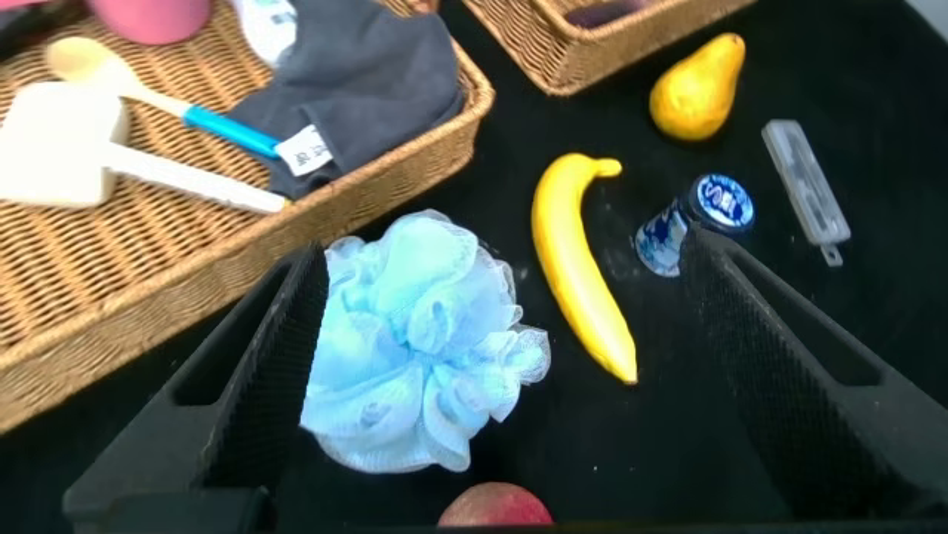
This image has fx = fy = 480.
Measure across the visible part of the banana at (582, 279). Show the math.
Physical span ≈ 15.4 cm
Endpoints: (573, 154), (588, 351)
Span in the image = √((588 − 573)² + (351 − 154)²) = 198 px
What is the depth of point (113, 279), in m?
0.298
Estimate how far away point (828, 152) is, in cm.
47.6
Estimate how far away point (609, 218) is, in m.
0.396
